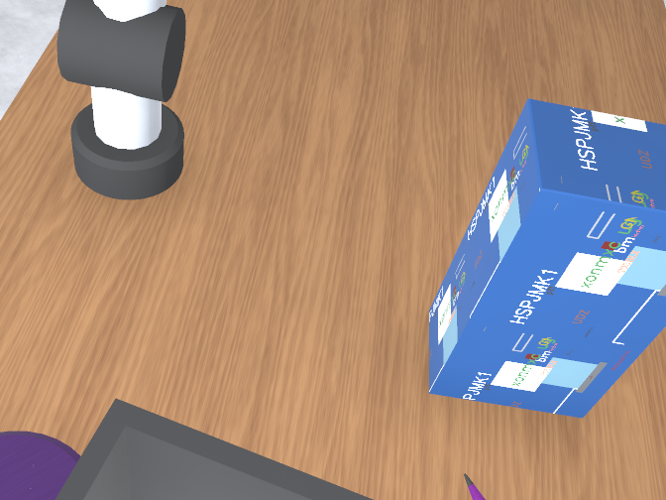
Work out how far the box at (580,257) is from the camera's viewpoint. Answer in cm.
34.8 cm.

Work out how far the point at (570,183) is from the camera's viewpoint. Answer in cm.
32.3 cm.

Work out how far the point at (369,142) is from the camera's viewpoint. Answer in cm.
58.1 cm.

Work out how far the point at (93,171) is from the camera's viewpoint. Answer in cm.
48.5 cm.

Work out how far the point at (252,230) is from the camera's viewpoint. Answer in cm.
50.7 cm.

